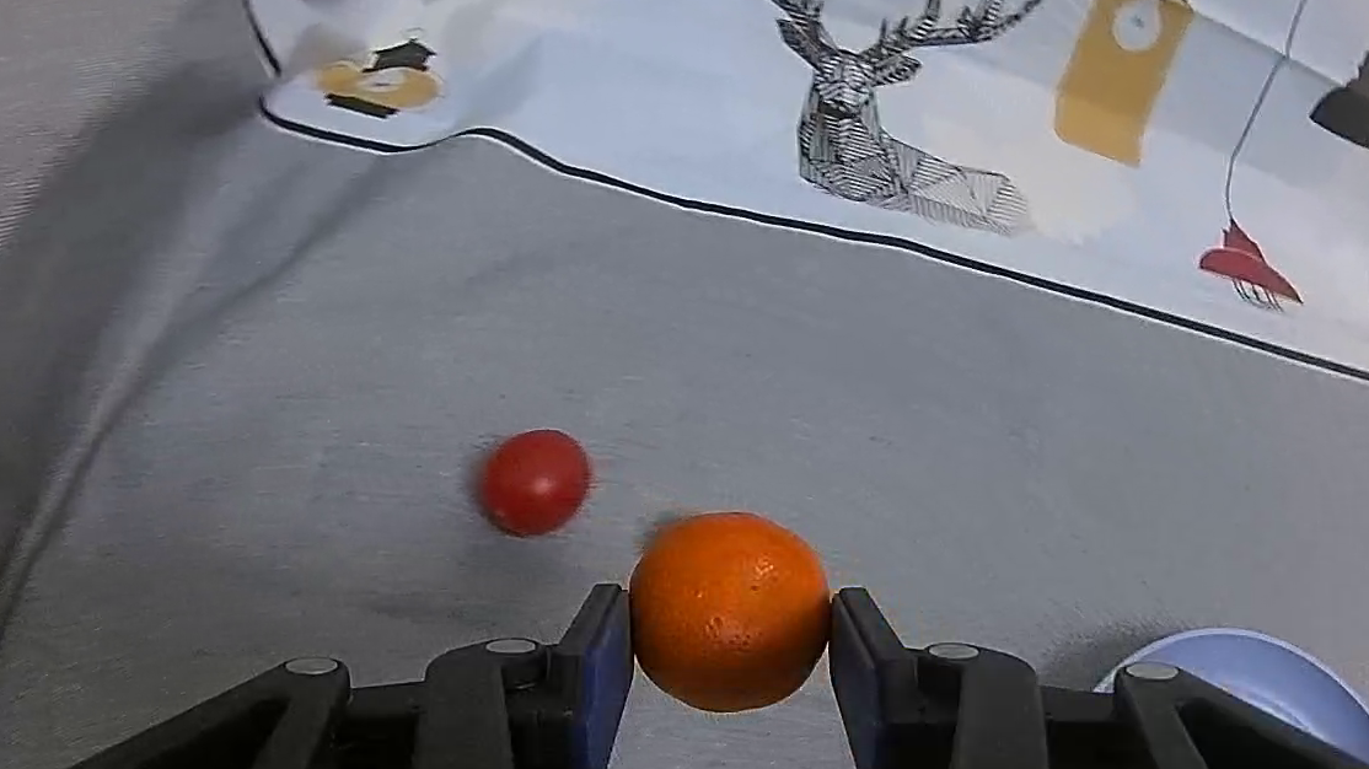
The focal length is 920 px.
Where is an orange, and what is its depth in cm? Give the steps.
Position in the image: (730, 612)
Edge pixels: (731, 511), (731, 713)
Span in the image = 713 - 511 = 202 px
Real span: about 3.4 cm
Distance = focal length * real span / span in the image = 920 * 3.4 / 202 = 15.5 cm
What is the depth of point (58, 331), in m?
0.224
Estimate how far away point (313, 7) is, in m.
0.343
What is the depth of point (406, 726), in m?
0.088
